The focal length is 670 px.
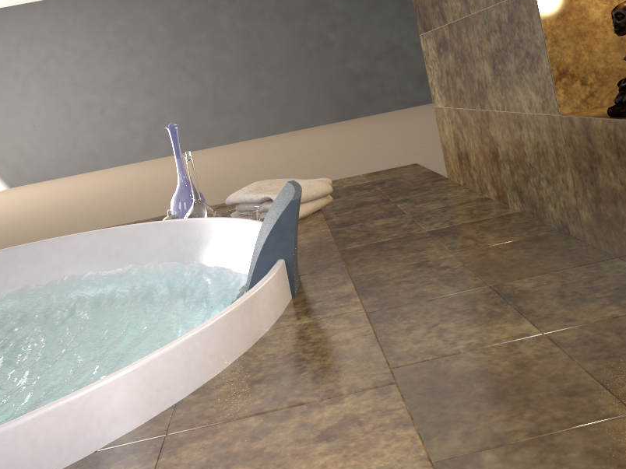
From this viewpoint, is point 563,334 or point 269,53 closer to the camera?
point 563,334

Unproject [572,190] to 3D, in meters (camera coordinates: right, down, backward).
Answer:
(0.72, -0.12, -1.88)

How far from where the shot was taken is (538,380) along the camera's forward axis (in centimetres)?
123

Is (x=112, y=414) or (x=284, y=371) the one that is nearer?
(x=112, y=414)

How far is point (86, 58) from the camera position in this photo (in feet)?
30.0

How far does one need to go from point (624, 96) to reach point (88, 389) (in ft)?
4.24

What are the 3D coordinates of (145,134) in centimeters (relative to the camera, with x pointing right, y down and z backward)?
(-236, -138, -942)

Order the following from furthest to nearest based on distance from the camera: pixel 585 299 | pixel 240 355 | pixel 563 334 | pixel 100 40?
pixel 100 40 > pixel 585 299 > pixel 563 334 > pixel 240 355

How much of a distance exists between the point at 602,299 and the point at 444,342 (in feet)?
1.18

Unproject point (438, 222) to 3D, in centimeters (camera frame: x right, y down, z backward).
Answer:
(45, -4, -246)

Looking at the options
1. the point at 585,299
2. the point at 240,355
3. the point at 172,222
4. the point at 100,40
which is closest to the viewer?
the point at 240,355

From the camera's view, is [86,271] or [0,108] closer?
[86,271]

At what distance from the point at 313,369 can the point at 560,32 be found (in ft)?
3.94

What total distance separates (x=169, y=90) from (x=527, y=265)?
8.21m

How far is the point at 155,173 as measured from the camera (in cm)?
712

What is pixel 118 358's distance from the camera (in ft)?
4.91

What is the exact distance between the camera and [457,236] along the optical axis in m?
2.24

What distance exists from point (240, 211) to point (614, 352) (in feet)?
4.64

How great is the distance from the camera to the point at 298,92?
944cm

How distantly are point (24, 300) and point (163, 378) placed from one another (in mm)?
1292

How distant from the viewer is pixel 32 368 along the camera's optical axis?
1557 mm

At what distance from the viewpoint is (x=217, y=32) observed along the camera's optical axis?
9.19 m

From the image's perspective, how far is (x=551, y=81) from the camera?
1815 mm
